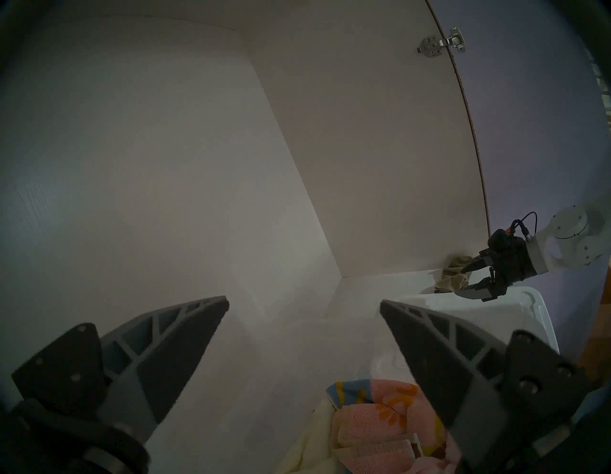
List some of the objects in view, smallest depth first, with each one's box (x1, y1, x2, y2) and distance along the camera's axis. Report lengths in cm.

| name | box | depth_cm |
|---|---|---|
| cream towel | [275, 398, 346, 474] | 33.8 |
| pink patterned towel | [327, 379, 461, 474] | 33.9 |
| white plastic bin | [149, 287, 557, 474] | 45.3 |
| metal cabinet hinge | [417, 27, 466, 57] | 46.3 |

